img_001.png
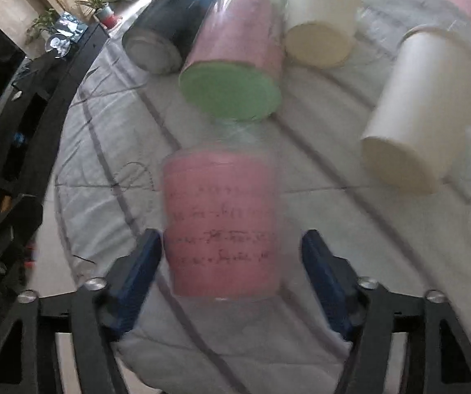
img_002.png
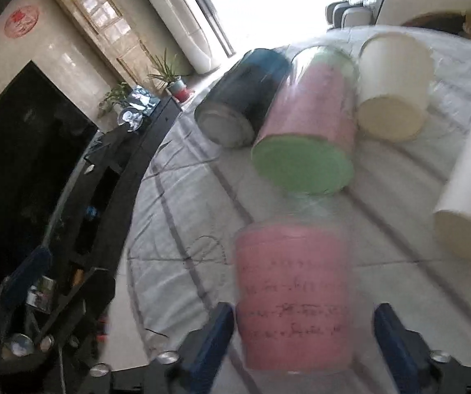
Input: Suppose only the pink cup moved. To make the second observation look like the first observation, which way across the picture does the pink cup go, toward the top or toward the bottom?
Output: Toward the top
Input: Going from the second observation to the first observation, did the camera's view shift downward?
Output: Yes
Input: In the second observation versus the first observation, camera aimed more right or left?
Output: Left
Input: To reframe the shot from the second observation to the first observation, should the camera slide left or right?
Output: Right
